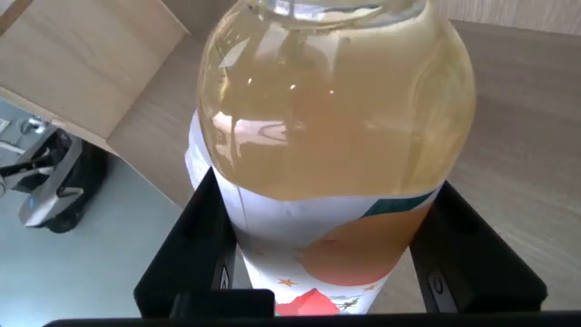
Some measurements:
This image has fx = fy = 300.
Need depth of pixel (120,252) from the camera. Report lengths in centimeters. No need to be exact. Don't use digits.
Answer: one hundred forty-six centimetres
Between pixel (166,66) and pixel (192,152), which is nearer the lens?
Answer: pixel (192,152)
distance from camera to pixel (34,249)? Report lengths in centimeters. No need to be exact. Don't use digits.
Answer: one hundred sixty-nine centimetres
Find the depth of pixel (67,118). Report lengths in centimeters. No need to be exact. Don't use digits.
Answer: sixty-one centimetres
how far pixel (481,42) from pixel (192,152)
Report lengths in centimeters. No need to be exact. Don't use digits.
Answer: forty-four centimetres
Order pixel (481,42) and pixel (213,232) by distance to the camera: which is closest?
Answer: pixel (213,232)
How far is it from pixel (67,118) over to pixel (166,66)? Report lengths in centimeters. No need to be exact. Don't use digits.
Answer: twenty-three centimetres
Measure the straight-line distance from pixel (120,252) to pixel (34,249). Report lengths in centimeters. No need to be exact. Don't use digits.
Answer: sixty-eight centimetres
